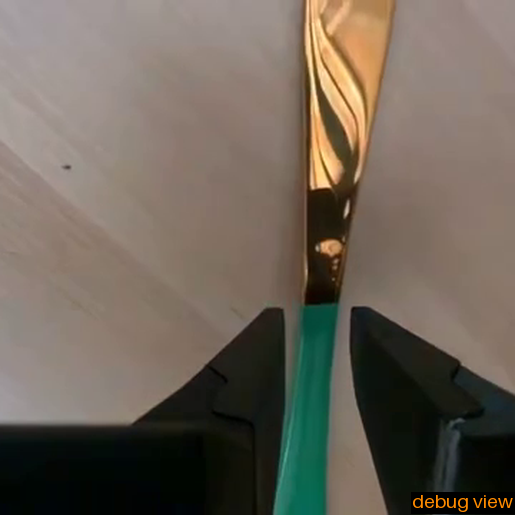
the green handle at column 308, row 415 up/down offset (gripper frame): 3 cm down
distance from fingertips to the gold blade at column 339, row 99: 5 cm
